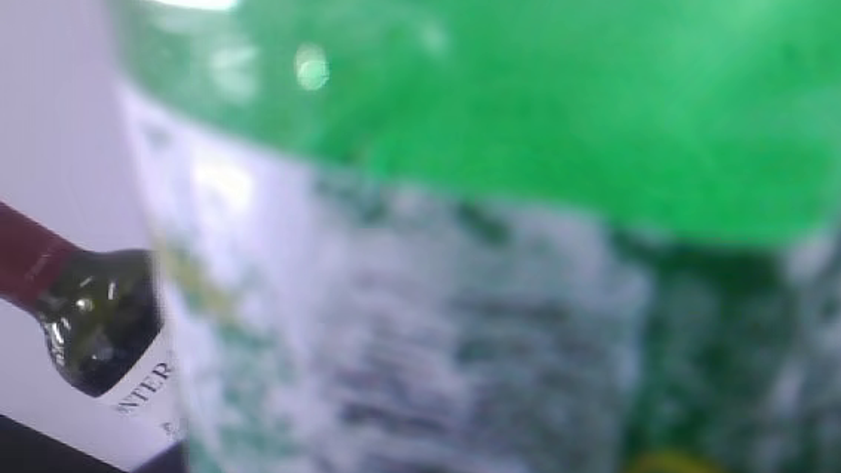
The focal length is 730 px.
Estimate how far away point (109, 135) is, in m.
0.45
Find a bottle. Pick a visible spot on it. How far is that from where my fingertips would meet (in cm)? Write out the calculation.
Where the fingertips would meet: pixel (493, 380), depth ≈ 12.0 cm
Bottle: pixel (91, 300), depth ≈ 28.5 cm
Forward = object depth - fingertip depth = 28.5 - 12.0 = 16.5 cm
Right of the fingertips ≈ -15.3 cm
Down from the fingertips ≈ 1.3 cm
Total distance = √(forward² + right² + down²) = √(16.5² + (-15.3)² + 1.3²) = 22.5 cm
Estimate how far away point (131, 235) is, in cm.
47.6
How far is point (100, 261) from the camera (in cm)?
29.6
